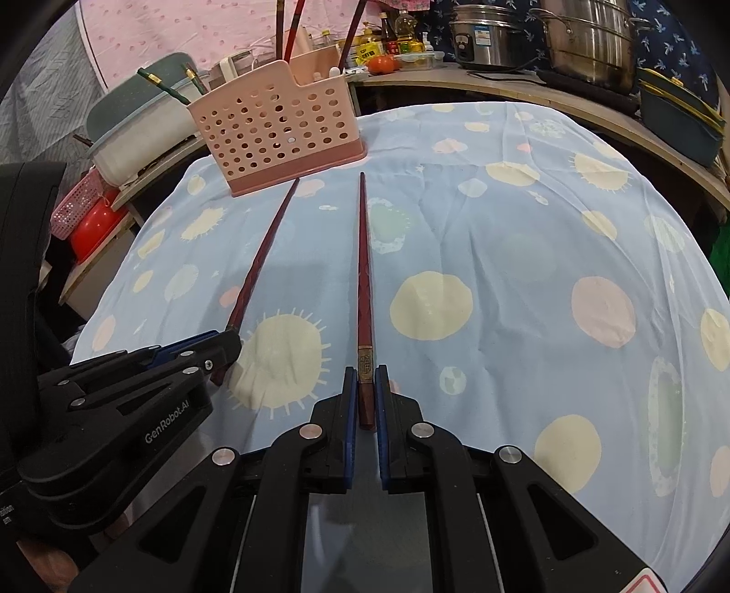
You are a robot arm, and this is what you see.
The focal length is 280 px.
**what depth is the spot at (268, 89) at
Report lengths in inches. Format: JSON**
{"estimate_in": 8.6}

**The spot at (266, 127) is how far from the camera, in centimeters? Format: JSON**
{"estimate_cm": 25.4}

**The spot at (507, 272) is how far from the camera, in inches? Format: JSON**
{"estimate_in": 6.0}

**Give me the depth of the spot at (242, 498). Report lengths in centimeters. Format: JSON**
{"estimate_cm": 5.7}

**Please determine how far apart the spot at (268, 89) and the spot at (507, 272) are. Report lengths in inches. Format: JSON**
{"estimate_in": 11.2}

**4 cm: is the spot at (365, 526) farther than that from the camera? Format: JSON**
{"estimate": true}

